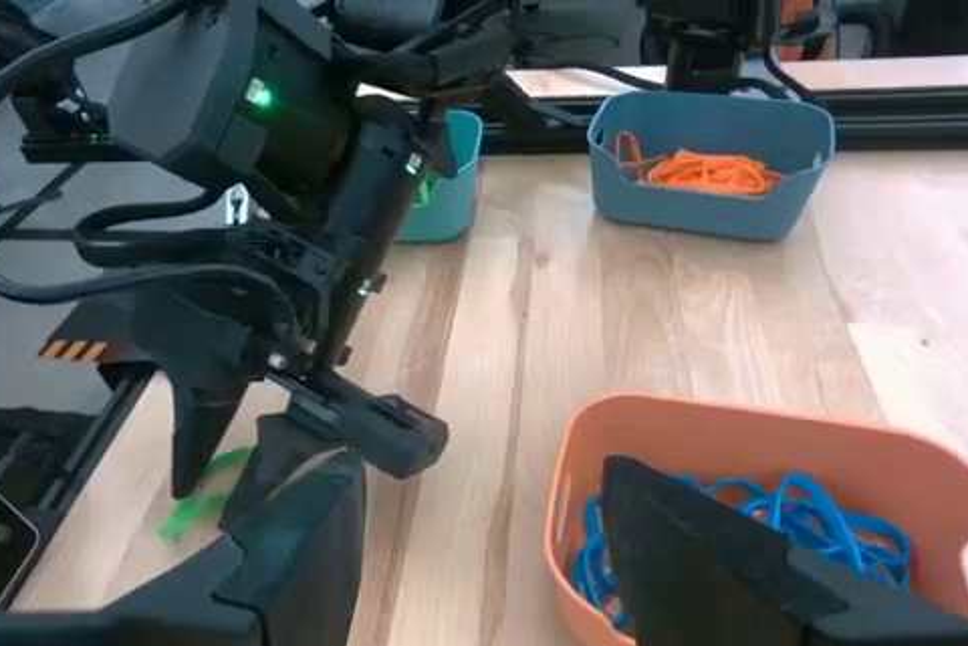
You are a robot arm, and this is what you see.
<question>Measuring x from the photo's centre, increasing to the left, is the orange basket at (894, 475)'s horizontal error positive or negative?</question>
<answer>negative</answer>
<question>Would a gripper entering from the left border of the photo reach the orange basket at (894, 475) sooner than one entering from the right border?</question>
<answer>no</answer>
